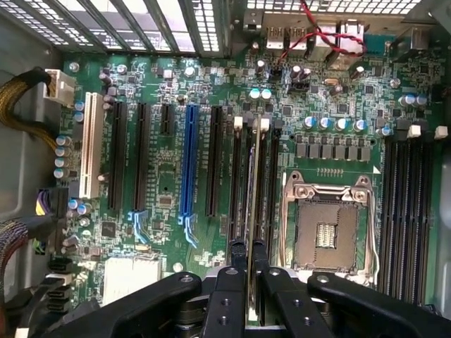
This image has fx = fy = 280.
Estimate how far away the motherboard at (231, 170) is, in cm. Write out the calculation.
True size ~ 28.5 cm
Edge pixels: (58, 180), (399, 161)
Size in the image = sqrt((399 - 58)**2 + (180 - 161)**2) = 342 px
Depth = focal length * true size / size in the image = 280 * 28.5 / 342 = 23.3 cm
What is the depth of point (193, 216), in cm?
22.9
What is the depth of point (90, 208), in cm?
23.4
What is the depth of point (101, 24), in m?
0.190
